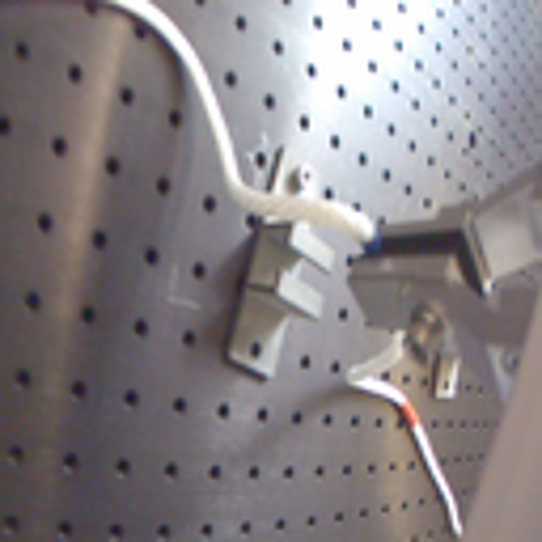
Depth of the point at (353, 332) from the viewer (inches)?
around 10.7 in
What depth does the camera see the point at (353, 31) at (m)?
around 0.264 m
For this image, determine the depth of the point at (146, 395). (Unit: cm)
around 19.3 cm
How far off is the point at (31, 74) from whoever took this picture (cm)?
around 15.6 cm
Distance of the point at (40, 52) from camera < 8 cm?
no
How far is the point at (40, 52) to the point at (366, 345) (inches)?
around 8.7 in
